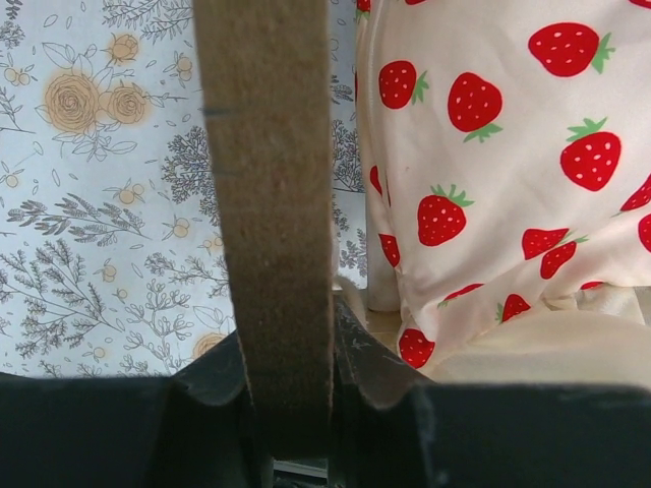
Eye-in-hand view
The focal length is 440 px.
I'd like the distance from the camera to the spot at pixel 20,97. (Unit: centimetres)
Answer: about 31.4 centimeters
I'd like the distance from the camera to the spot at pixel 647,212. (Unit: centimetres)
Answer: about 15.4 centimeters
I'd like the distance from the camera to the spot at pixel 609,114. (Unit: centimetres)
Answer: about 12.3 centimeters
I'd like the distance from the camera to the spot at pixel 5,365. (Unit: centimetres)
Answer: about 34.8 centimeters
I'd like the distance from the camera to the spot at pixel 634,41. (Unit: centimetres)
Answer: about 11.8 centimeters
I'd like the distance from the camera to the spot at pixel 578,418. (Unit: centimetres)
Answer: about 3.2 centimeters
